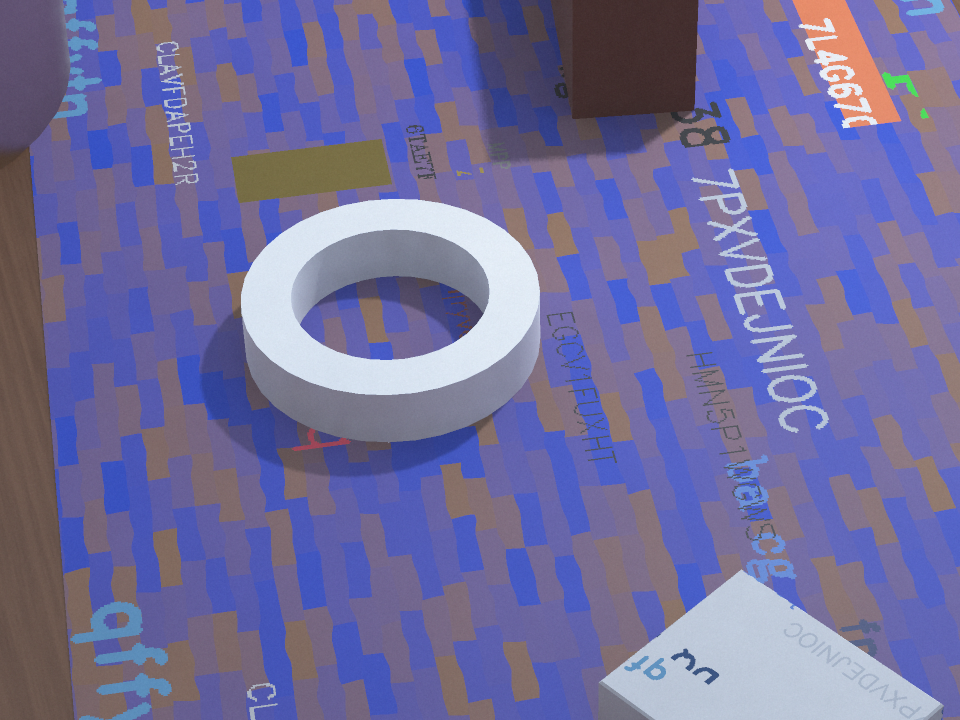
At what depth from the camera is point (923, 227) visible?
3.654 feet

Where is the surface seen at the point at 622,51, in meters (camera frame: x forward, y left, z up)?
(1.150, -0.059, 0.128)

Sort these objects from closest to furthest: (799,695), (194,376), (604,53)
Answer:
(799,695)
(194,376)
(604,53)

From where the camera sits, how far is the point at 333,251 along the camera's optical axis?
108.0cm

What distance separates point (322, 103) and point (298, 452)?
214 millimetres

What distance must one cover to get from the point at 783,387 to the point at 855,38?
0.751ft

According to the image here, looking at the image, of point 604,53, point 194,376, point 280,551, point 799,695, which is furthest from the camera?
point 604,53

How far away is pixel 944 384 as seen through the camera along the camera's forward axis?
41.14 inches

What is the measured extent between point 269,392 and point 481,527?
105mm

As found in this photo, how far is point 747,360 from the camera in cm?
105.7

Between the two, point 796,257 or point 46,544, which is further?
point 796,257

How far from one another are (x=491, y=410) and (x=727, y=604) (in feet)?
0.496

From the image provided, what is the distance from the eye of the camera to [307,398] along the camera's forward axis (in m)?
1.025

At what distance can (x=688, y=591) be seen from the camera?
969 millimetres

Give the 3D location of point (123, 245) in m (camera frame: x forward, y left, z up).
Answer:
(1.117, 0.144, 0.046)

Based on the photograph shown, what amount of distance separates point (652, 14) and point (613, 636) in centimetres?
30.2

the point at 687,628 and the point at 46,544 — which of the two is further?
the point at 46,544

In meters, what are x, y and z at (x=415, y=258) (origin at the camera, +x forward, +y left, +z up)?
(1.091, 0.025, 0.040)

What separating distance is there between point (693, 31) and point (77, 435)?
1.021ft

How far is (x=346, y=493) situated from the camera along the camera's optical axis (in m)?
1.009

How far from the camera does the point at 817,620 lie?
3.018 feet

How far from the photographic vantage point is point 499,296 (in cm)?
105.2
